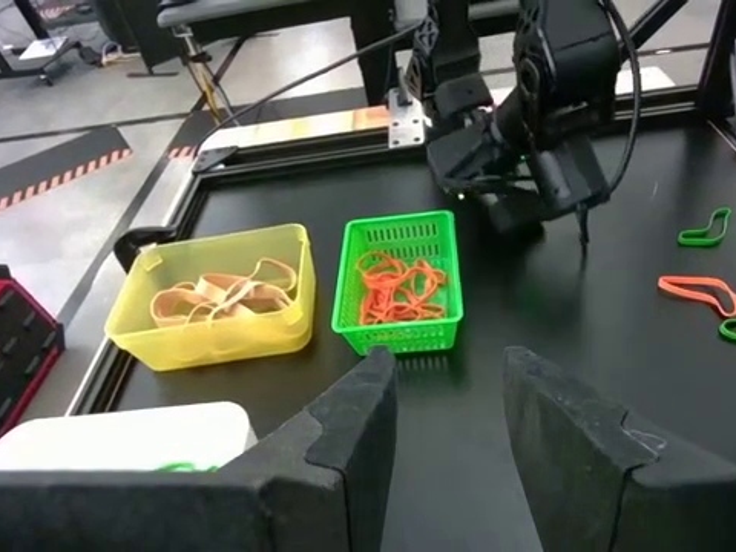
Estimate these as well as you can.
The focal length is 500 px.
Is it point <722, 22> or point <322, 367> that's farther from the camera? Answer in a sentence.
That's point <722, 22>.
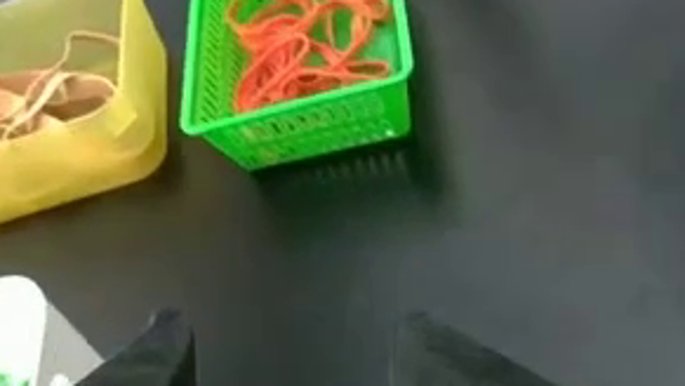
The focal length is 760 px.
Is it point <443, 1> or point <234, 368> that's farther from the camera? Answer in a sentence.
That's point <443, 1>.
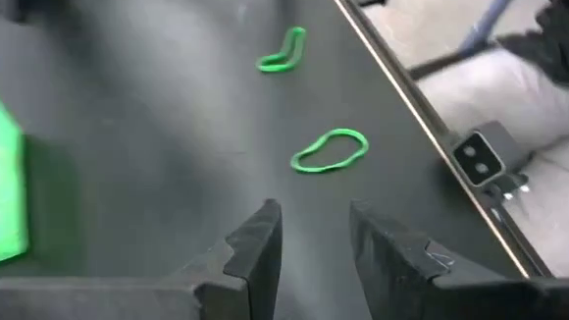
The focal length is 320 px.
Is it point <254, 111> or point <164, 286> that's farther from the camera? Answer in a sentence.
That's point <254, 111>.
